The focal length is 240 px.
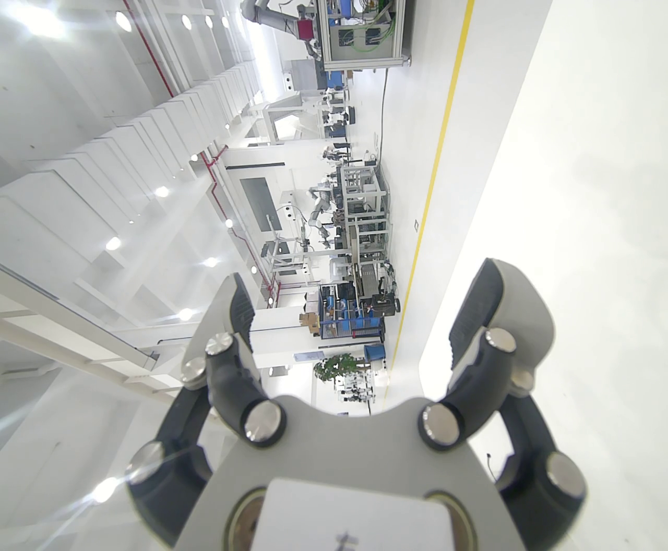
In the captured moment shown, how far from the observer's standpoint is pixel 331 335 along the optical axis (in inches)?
233.80

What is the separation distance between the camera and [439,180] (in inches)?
84.53

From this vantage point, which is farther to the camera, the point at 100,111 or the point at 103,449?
the point at 103,449

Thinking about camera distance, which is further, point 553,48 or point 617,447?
point 553,48

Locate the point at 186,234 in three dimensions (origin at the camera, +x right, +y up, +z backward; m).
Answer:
(-3.429, 0.481, -4.724)

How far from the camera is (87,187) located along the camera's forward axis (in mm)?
2730

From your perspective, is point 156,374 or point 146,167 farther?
point 156,374

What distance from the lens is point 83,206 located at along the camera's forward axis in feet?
9.064

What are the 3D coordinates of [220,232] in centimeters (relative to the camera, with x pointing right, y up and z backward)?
(-332.4, 62.5, -575.1)

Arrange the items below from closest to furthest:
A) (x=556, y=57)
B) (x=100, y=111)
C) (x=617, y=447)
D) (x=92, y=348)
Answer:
(x=617, y=447) < (x=556, y=57) < (x=100, y=111) < (x=92, y=348)

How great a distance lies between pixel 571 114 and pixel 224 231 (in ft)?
21.620

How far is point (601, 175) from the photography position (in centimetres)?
19.8

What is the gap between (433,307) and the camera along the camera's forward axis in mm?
2536

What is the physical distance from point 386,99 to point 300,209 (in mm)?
3682

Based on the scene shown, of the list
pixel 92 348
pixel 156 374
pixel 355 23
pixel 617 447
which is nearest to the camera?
pixel 617 447

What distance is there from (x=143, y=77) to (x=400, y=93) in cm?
409.9

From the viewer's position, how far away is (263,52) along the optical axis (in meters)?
5.469

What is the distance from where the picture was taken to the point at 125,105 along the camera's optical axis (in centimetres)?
345.6

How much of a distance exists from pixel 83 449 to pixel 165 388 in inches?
71.72

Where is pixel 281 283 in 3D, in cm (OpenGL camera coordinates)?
(-213.8, -75.1, -684.2)

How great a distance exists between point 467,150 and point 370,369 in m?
5.890

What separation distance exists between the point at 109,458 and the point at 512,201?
6733 millimetres

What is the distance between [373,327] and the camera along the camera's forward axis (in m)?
5.758
